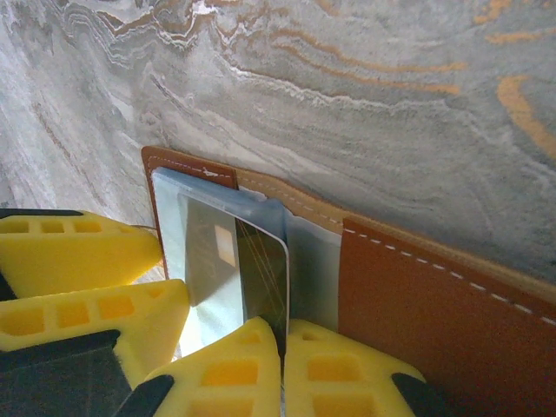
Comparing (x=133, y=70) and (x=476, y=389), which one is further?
(x=133, y=70)

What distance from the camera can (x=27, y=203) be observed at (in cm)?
44.8

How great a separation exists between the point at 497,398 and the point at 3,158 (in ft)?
1.98

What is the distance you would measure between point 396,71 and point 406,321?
49mm

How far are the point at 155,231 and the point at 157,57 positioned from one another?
0.08 meters

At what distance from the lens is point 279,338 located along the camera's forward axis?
0.08 metres

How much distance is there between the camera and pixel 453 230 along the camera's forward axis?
6.3cm

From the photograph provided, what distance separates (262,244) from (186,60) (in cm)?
6.3

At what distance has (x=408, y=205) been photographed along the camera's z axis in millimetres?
68

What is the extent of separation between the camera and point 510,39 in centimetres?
4.8

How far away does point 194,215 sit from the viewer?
0.353ft

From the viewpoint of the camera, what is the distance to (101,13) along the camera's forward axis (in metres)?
0.13

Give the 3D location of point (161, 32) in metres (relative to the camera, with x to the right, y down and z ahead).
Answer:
(-0.038, -0.057, 0.109)

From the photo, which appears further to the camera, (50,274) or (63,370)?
(50,274)

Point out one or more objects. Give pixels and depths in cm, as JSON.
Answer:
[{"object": "credit cards", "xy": [230, 269], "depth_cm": 9.9}]

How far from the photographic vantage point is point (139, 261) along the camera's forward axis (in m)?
0.15

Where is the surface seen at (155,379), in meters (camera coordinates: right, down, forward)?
(-0.023, 0.032, 0.063)

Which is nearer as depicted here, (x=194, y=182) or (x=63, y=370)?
(x=63, y=370)
